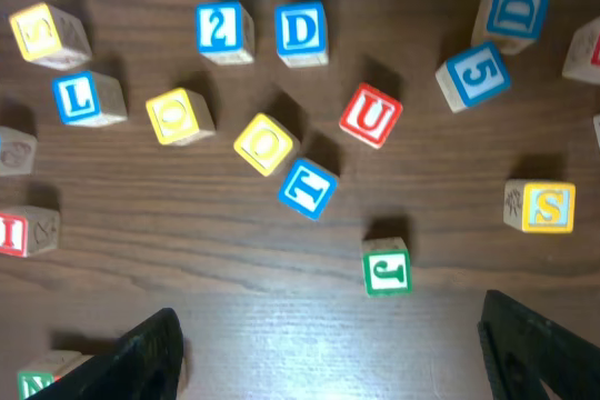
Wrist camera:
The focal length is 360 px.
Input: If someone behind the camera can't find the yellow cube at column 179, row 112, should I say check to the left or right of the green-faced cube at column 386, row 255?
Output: left
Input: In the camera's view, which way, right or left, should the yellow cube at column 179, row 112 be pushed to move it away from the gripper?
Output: left
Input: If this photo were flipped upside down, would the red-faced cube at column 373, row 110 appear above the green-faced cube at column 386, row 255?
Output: no
